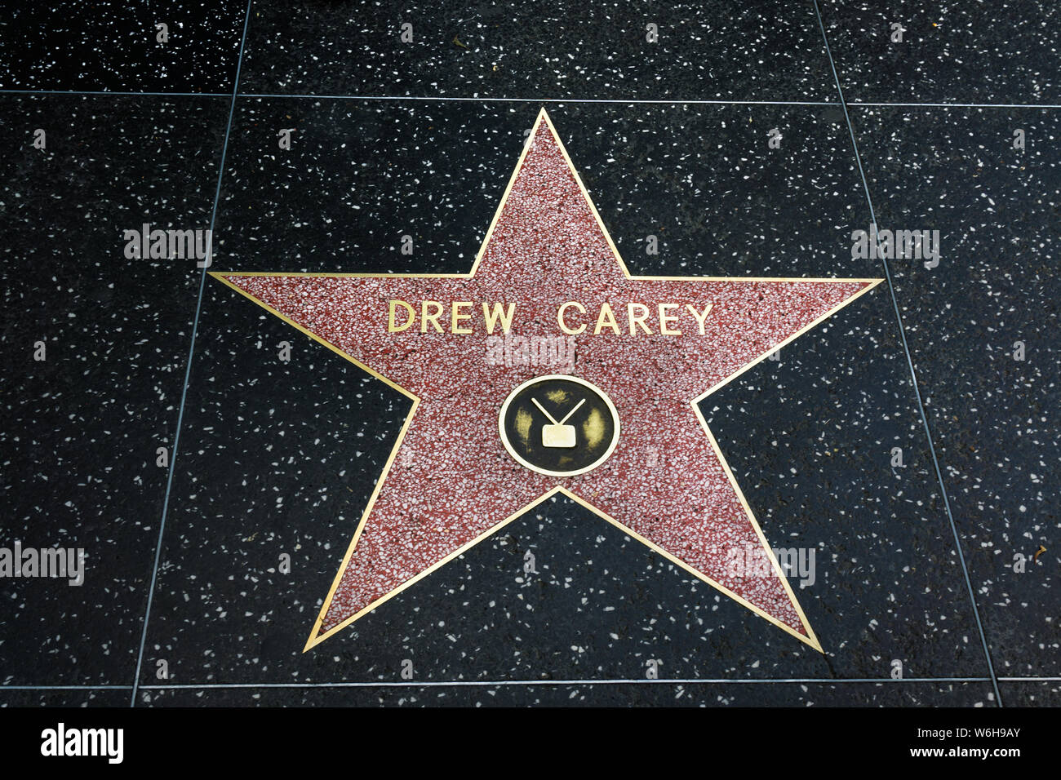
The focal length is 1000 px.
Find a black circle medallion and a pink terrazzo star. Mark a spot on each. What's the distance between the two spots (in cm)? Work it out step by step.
Black circle medallion: at (558, 424), depth ≈ 127.2 cm
Pink terrazzo star: at (627, 365), depth ≈ 131.0 cm
Gap in the image plane ≈ 11.9 cm
Depth gap = 131.0 - 127.2 = 3.8 cm
Straight-line distance = sqrt(gap in the image plane^2 + depth gap^2) = sqrt(11.9^2 + 3.8^2) = 12.5 cm
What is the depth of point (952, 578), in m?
1.206
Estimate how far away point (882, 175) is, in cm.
146.2
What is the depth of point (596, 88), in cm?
152.4
